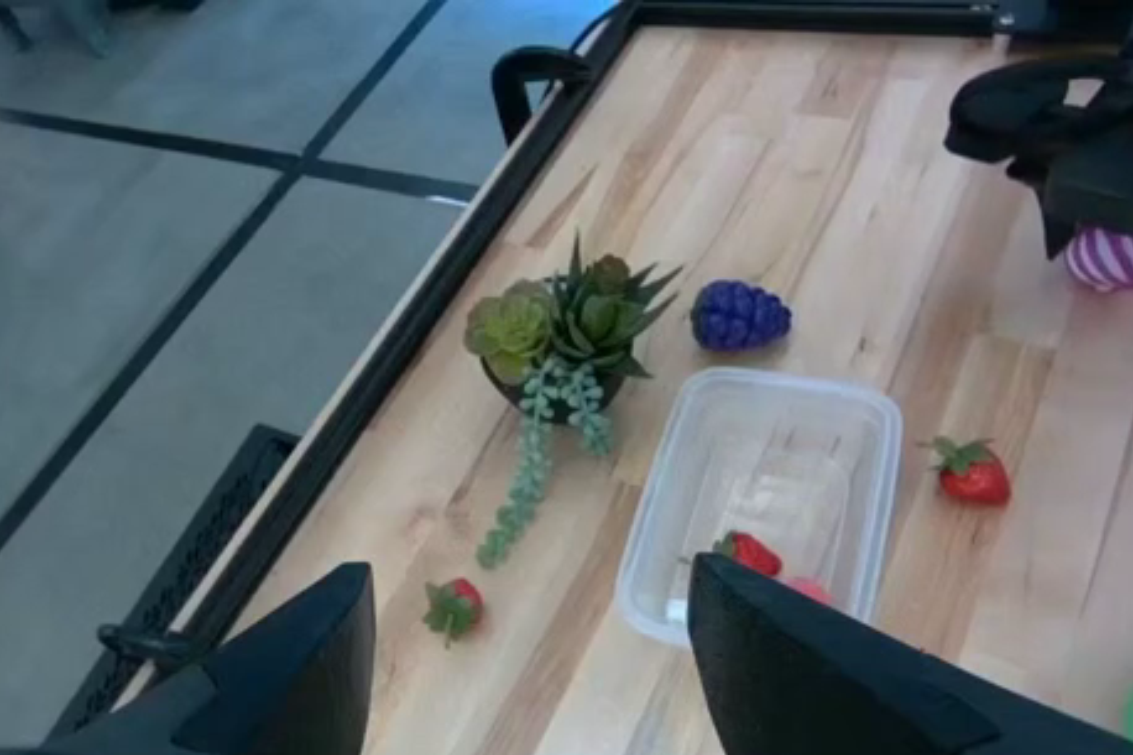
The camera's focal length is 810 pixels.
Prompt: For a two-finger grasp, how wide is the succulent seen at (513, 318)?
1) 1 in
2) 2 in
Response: 2) 2 in

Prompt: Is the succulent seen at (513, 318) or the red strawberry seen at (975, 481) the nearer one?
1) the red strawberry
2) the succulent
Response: 1) the red strawberry

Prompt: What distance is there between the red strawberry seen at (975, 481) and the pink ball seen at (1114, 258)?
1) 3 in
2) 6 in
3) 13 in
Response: 2) 6 in

